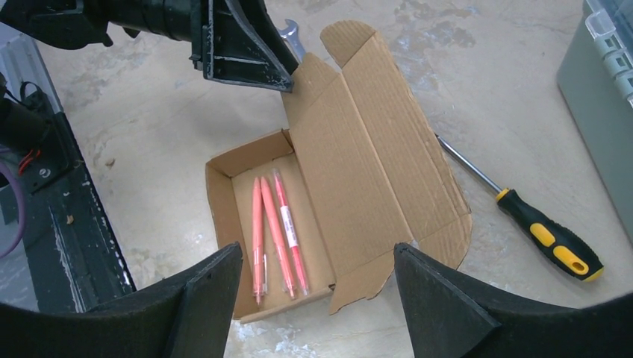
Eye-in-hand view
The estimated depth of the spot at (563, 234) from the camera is 286 mm.
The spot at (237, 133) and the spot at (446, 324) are 395 mm apart.
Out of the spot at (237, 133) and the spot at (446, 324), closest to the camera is the spot at (446, 324).
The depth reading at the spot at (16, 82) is 581 mm.
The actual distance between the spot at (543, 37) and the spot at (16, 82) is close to 848 mm.
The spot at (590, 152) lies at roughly 326 mm from the camera.
